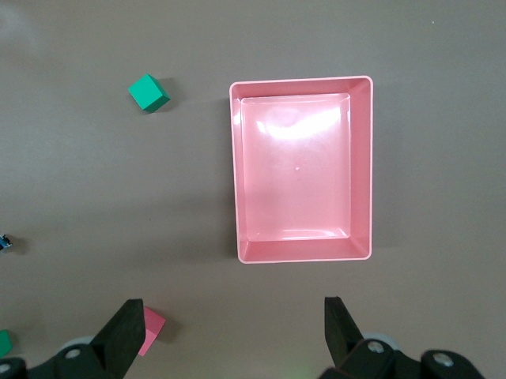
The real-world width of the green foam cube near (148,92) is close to 0.055 m.
